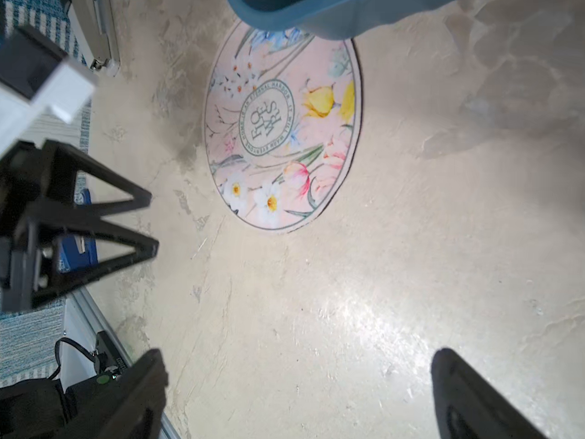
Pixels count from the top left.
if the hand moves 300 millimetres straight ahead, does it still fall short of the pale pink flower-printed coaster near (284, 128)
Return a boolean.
false

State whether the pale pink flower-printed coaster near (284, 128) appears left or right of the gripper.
left

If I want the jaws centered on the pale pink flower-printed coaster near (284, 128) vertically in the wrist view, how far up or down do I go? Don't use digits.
twenty-three millimetres up

